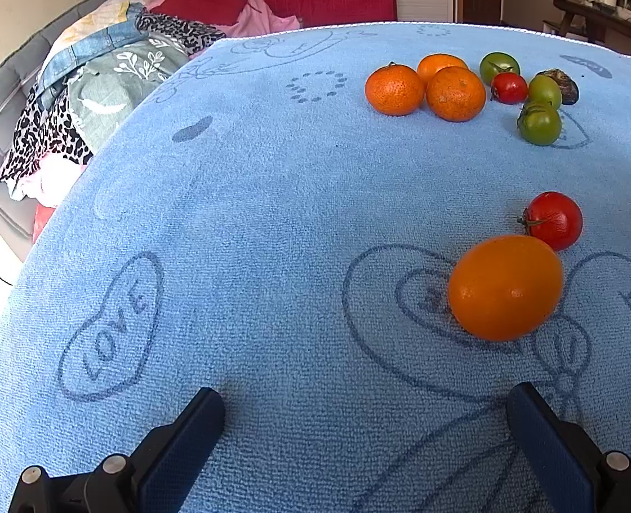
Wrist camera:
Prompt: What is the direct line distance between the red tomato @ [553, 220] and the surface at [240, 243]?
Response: about 13.9 cm

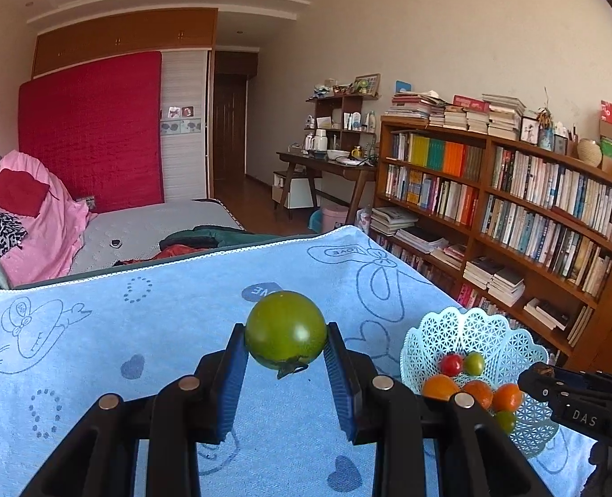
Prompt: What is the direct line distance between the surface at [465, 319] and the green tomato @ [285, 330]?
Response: about 30.3 cm

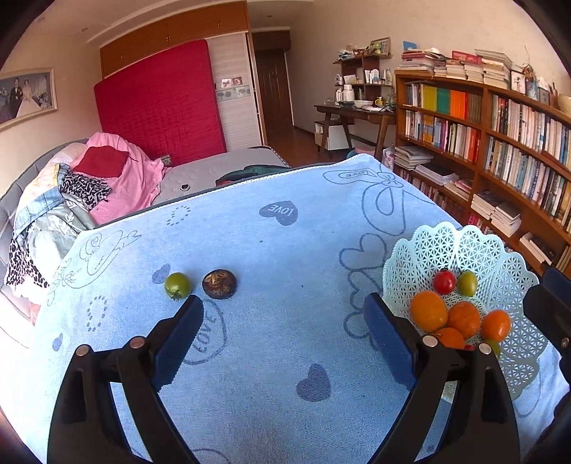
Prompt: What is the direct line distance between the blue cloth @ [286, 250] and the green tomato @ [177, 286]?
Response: about 14.9 cm

